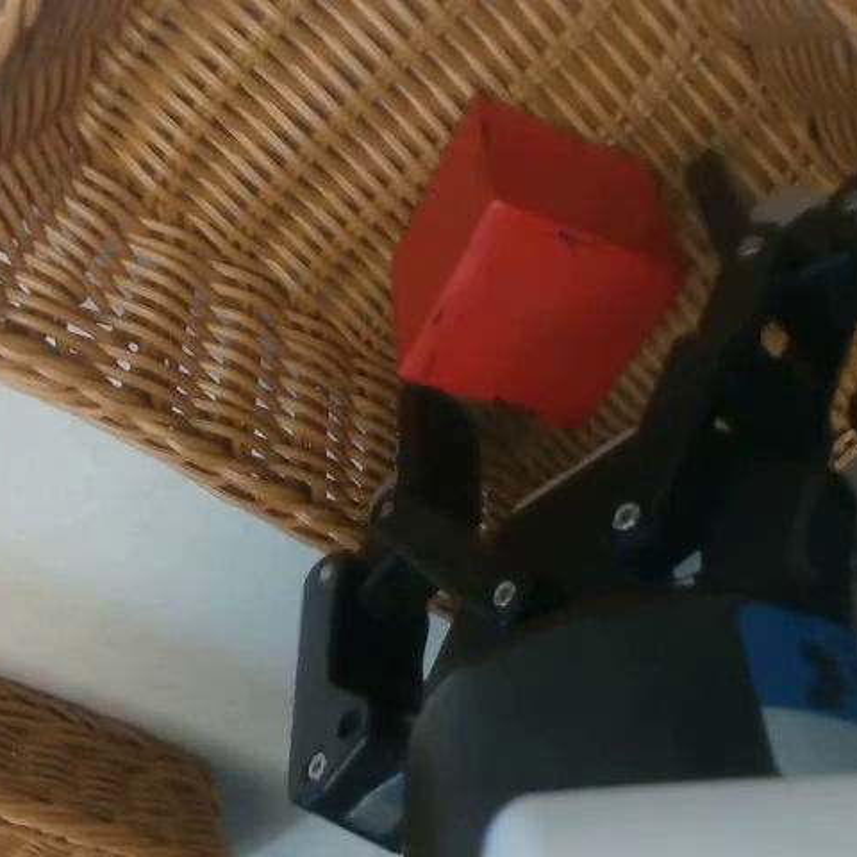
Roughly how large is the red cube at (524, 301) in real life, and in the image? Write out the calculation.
Physical size ≈ 6.8 cm
Endpoints: (485, 400), (588, 143)
Size in the image = sqrt((588 - 485)^2 + (400 - 143)^2) = 277 px
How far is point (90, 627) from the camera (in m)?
0.42
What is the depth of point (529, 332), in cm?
24.6
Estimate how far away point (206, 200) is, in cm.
27.7
